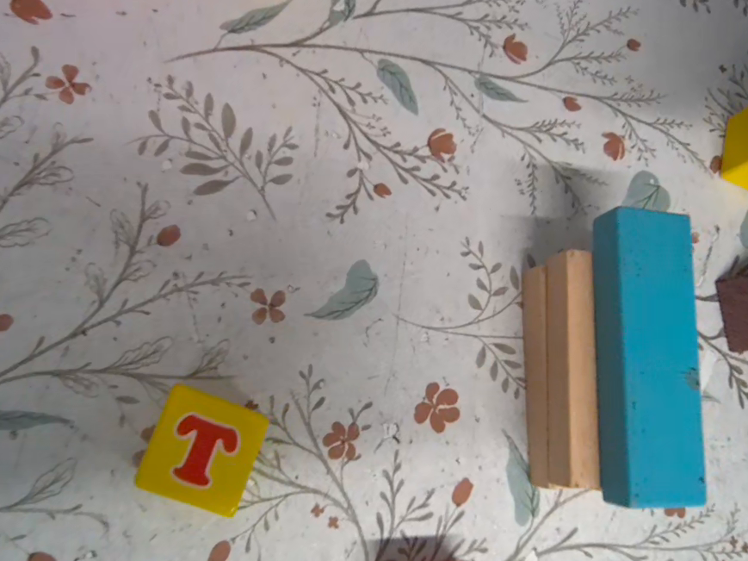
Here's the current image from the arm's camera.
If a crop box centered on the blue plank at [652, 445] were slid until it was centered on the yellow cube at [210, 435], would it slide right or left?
Left.
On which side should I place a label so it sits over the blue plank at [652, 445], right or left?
Right.
